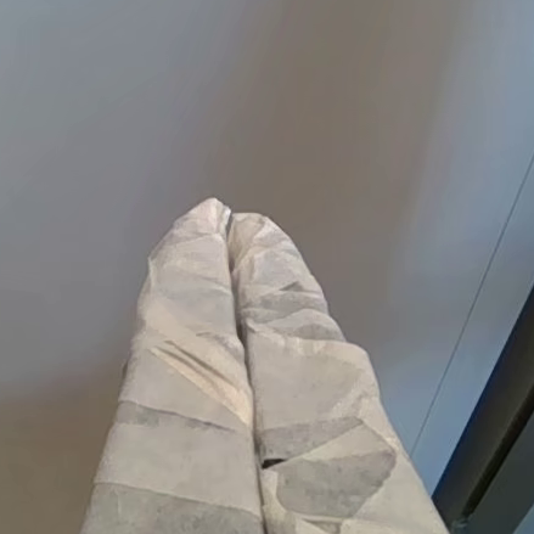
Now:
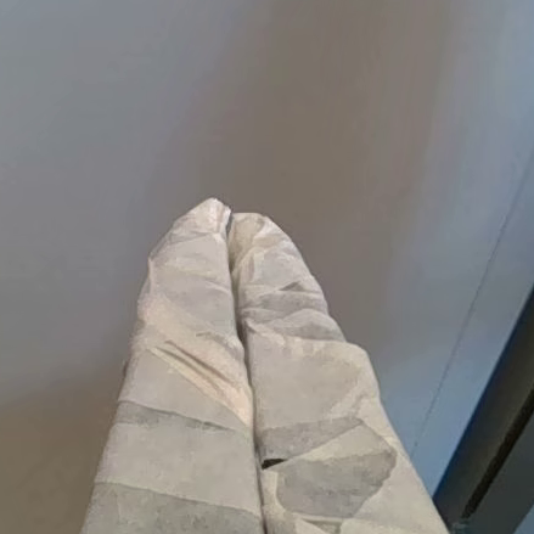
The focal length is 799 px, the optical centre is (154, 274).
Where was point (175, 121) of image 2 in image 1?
[176, 120]
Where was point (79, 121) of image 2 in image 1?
[79, 120]
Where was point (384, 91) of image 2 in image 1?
[385, 91]
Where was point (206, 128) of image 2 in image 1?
[206, 127]
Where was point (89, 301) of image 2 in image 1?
[89, 300]
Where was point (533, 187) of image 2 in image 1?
out of view
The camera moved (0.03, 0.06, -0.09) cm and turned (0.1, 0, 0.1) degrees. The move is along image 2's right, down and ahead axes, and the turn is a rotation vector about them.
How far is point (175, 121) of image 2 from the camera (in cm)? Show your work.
In image 1: (176, 120)
Lens distortion: small
Corrected for the turn = (176, 120) rotated by (-0.1, 0, -0.1) degrees = (176, 121)
Shift in x = 176 - 175 = 1 px, too small to triangulate
Depth: about 37.7 cm
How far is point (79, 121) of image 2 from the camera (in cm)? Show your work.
In image 1: (79, 120)
Lens distortion: small
Corrected for the turn = (79, 120) rotated by (-0.1, 0, -0.1) degrees = (79, 122)
Shift in y = 122 - 121 = 1 px, too small to triangulate
Depth: about 35.4 cm
